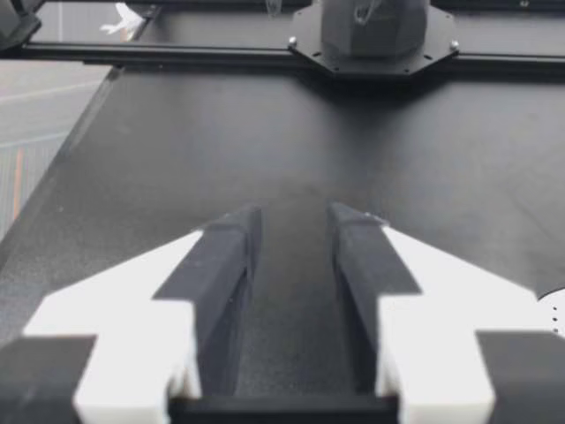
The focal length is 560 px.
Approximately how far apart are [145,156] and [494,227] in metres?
0.345

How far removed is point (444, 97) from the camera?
646 millimetres

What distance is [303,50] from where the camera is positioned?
2.227 ft

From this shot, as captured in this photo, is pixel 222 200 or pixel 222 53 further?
pixel 222 53

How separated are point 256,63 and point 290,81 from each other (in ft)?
0.186

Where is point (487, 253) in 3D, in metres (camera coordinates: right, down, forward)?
(0.174, 0.027, 0.470)

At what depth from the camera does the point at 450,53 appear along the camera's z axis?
2.175 ft

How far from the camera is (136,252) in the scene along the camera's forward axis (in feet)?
1.580

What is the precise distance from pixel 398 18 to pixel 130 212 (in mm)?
357

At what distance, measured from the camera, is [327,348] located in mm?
409

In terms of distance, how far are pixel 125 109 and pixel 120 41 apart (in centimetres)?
18.2

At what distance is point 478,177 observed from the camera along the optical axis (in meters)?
0.540

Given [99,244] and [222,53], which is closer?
[99,244]

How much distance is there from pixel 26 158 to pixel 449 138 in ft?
1.453

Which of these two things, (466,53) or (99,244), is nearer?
(99,244)

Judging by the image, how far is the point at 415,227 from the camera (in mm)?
492

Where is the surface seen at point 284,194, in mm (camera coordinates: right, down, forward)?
(5, -24, 530)

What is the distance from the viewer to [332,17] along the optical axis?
0.653m

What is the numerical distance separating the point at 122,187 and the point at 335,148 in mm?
216

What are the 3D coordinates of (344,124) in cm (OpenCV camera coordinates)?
(7.0, -10.3, 61.1)

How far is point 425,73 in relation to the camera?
66.1 cm
